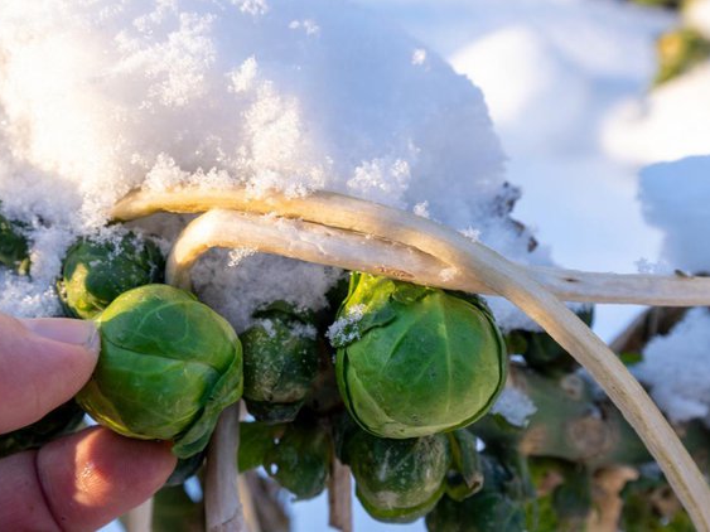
Query: How wide must the gripper open to fit around the green brussels sprout at pixel (415,357)?
Result: 0.034 meters
Query: Estimate depth: the green brussels sprout at pixel (415,357).
Result: 0.240 meters
